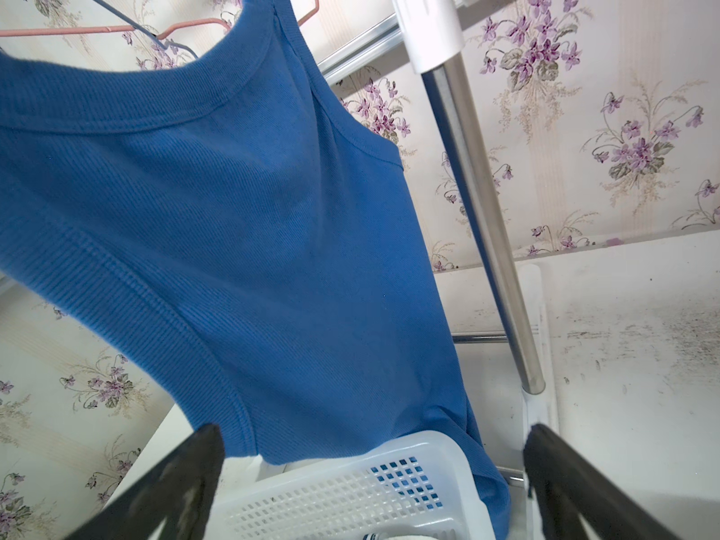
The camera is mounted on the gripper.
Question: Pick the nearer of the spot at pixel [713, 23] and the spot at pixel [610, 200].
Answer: spot at pixel [713, 23]

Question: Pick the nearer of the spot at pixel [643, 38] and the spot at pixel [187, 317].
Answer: spot at pixel [187, 317]

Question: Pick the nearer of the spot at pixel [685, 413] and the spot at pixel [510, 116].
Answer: spot at pixel [685, 413]

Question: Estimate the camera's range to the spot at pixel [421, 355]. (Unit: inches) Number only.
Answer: 12.2

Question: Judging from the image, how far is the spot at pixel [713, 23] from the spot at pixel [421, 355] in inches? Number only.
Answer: 18.0

